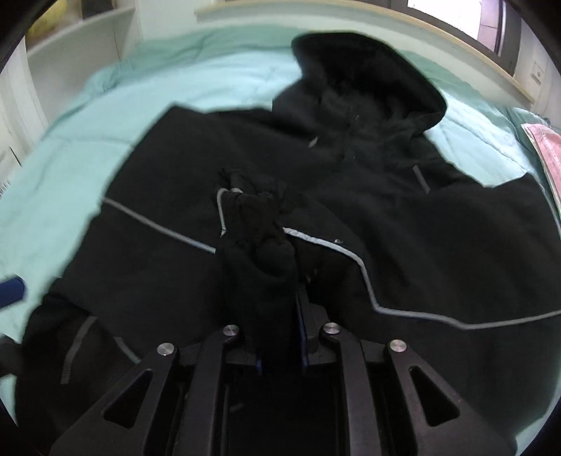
What's the camera depth reading for the spot at [433, 178]? Answer in a sentence.

The picture puts the spot at [433, 178] at a depth of 16.3 centimeters.

Is the spot at [147, 69] or is the spot at [418, 205] the farther one from the camera? Answer in a sentence.

Of the pair the spot at [147, 69] and the spot at [418, 205], the one farther out is the spot at [147, 69].

depth check: the spot at [186, 179] vs the spot at [288, 323], which is farther
Answer in a sentence.

Out of the spot at [186, 179] and the spot at [288, 323], the one further from the camera is the spot at [186, 179].

Find the distance between the spot at [252, 254] and the camera. Use a full sentence.

The distance from the camera to the spot at [252, 254] comes out to 8.0 centimeters.

Say how far the spot at [252, 254] is from the spot at [418, 205]. Answer in a sentence.

The actual distance between the spot at [252, 254] and the spot at [418, 205] is close to 12.6 centimeters.

camera to the spot at [272, 59] distance pls
Answer in a sentence.

The camera sees the spot at [272, 59] at a depth of 38.1 centimeters.

Quick check: how far is the spot at [272, 59] from the spot at [186, 179]? Answer in a sentence.

The spot at [272, 59] and the spot at [186, 179] are 43.3 centimeters apart.

